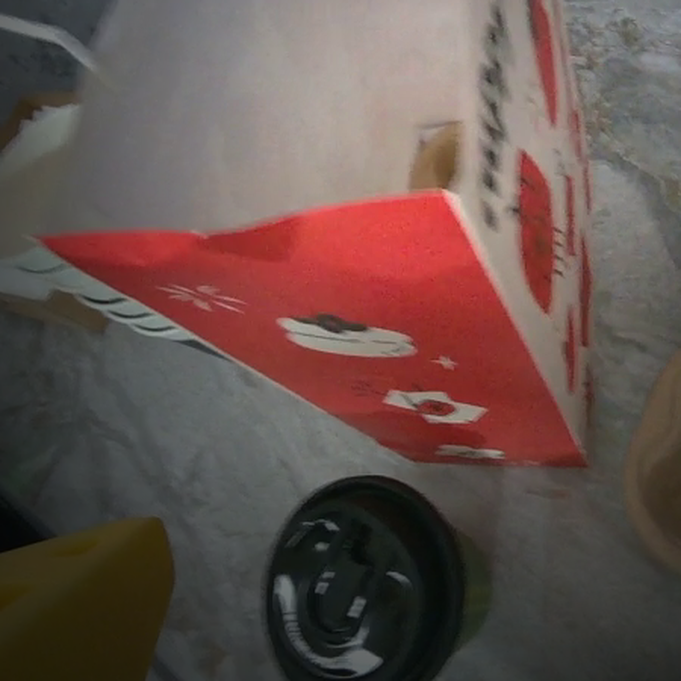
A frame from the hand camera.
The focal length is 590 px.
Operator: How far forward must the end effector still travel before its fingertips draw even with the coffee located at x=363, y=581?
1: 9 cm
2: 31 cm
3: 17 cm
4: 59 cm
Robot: 1: 9 cm
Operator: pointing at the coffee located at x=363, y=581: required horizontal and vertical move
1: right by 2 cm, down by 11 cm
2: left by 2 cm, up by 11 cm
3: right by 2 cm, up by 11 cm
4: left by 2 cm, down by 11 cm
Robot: 4: left by 2 cm, down by 11 cm
